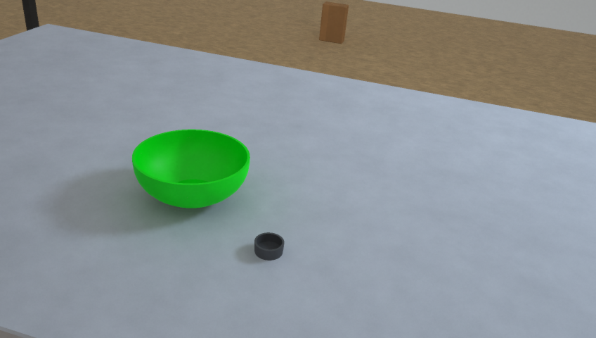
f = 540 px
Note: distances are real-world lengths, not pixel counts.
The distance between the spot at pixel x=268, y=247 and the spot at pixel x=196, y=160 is 6.8 inches.
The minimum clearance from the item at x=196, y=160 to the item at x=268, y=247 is 2.4 inches.
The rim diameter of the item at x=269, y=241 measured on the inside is 1.0 inches.
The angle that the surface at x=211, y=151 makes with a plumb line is 27 degrees.
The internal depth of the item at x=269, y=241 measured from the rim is 0.4 inches.
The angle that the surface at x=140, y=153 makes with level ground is 84 degrees.
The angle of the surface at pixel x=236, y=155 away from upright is 15 degrees.
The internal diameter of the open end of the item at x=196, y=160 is 4.9 inches.
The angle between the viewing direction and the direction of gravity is 60 degrees.
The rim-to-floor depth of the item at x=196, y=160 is 2.0 inches.
